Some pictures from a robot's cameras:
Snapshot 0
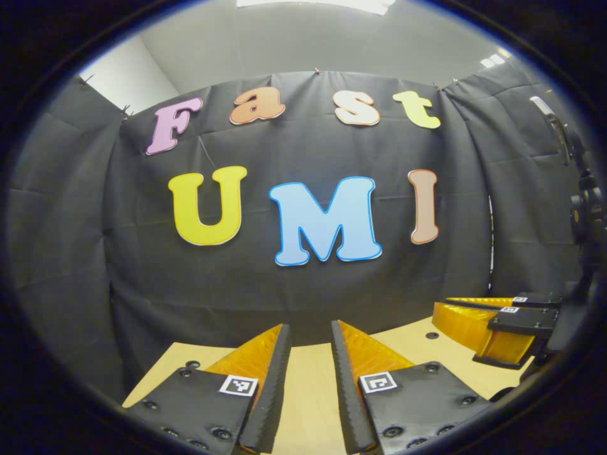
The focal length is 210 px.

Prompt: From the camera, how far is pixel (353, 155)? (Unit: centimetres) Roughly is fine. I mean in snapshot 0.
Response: 73 centimeters

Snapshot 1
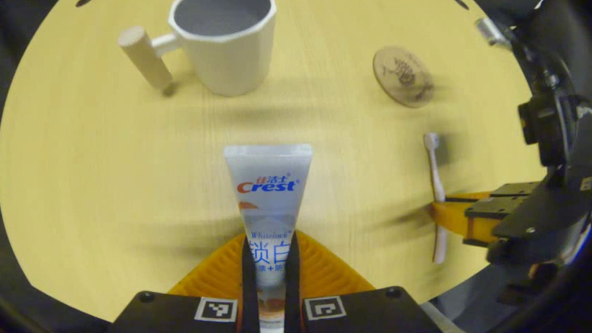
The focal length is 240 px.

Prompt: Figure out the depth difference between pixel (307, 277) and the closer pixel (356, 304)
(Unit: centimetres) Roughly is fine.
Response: 3 centimeters

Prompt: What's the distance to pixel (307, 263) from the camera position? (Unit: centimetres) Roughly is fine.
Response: 11 centimeters

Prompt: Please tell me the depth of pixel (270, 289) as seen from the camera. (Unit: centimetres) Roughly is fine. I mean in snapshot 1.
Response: 11 centimeters

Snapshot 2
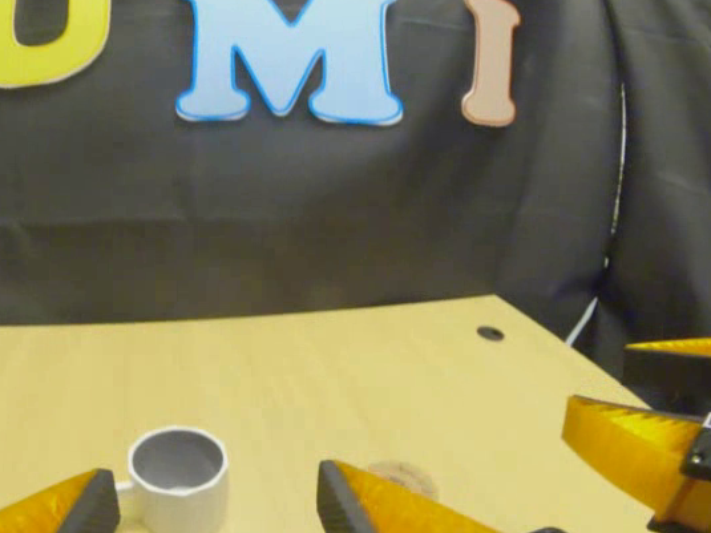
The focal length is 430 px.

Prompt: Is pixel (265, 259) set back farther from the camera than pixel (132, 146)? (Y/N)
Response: Y

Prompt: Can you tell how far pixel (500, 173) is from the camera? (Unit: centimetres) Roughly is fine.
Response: 93 centimeters

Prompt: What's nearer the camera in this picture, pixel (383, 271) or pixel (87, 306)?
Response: Pixel (87, 306)

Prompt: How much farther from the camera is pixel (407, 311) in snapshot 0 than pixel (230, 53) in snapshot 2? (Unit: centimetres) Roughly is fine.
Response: 13 centimeters

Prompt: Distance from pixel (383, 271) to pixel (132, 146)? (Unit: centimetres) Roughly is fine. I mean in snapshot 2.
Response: 58 centimeters

